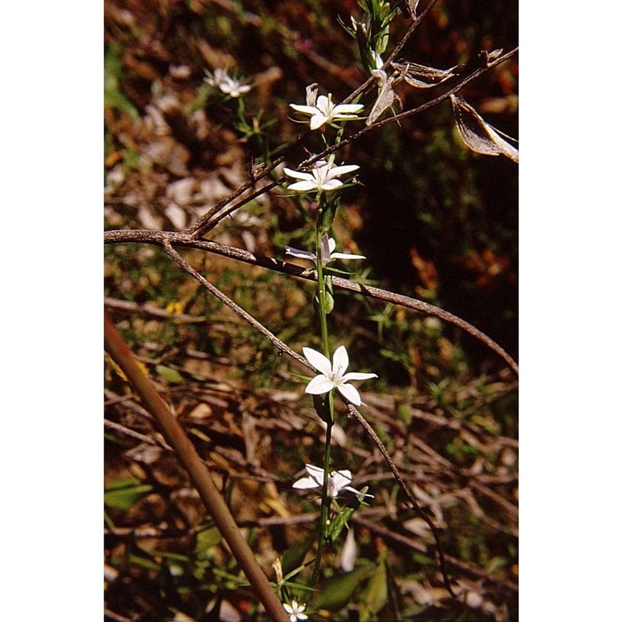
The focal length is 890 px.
Query: Not the pixel distance, the real one: how far is the small white flower in background at (333,480) from the flower petal at (357,376) in millimeters? Roughly is fine. Return JSON.
Result: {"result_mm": 38}
Query: Longest visible extent of the leaf at (480,132) in millimeters? Roughly is fine. Return JSON.
Result: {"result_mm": 24}
Query: Tell me how wide the leaf at (480,132) is. Answer in millimeters. Roughly is fine. Return JSON.
Result: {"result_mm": 9}
Query: how big is the small white flower in background at (333,480) lengthwise
Answer in millimeters. Roughly is fine. Return JSON.
Result: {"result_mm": 23}
